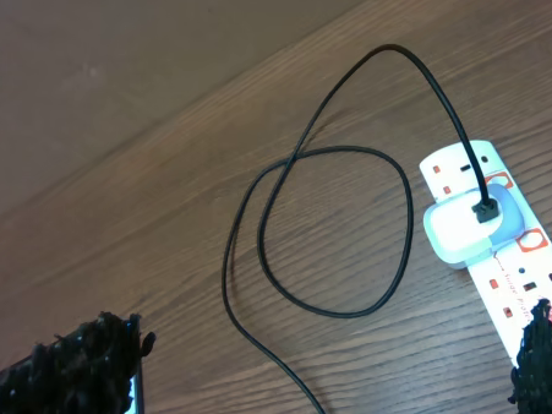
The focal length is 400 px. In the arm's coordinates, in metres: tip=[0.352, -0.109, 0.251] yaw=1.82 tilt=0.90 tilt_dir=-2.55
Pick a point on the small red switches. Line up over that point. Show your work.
Small red switches: at (529, 239)
Going straight down, the gripper lands at: (458, 352)
Gap right in the picture ≈ 0.064 m
Gap up in the picture ≈ 0.080 m
Picture right, in the arm's axes = (cos(yaw), sin(yaw)) = (cos(1.82), sin(1.82)) = (-0.247, 0.969)
Picture up, in the arm's axes = (-sin(yaw), cos(yaw)) = (-0.969, -0.247)
Move = gap right × picture right + gap up × picture up = 0.064 × (-0.247, 0.969) + 0.080 × (-0.969, -0.247) = (-0.093, 0.042) m
Target = tip + move = (0.352, -0.109) + (-0.093, 0.042) = (0.259, -0.067) m
Length of the move = √((-0.093)² + 0.042²) = 0.102 m
Lined up before the move (within 0.02 m)? 0.102 ≥ 0.02, so no
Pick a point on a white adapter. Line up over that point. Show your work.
White adapter: at (464, 223)
Going straight down, the gripper lands at: (458, 352)
Gap right in the picture ≈ 0.019 m
Gap up in the picture ≈ 0.088 m
Picture right, in the arm's axes = (cos(yaw), sin(yaw)) = (cos(1.82), sin(1.82)) = (-0.247, 0.969)
Picture up, in the arm's axes = (-sin(yaw), cos(yaw)) = (-0.969, -0.247)
Move = gap right × picture right + gap up × picture up = 0.019 × (-0.247, 0.969) + 0.088 × (-0.969, -0.247) = (-0.090, -0.003) m
Target = tip + move = (0.352, -0.109) + (-0.090, -0.003) = (0.262, -0.112) m
Length of the move = √((-0.090)² + (-0.003)²) = 0.090 m
Lined up before the move (within 0.02 m)? 0.090 ≥ 0.02, so no
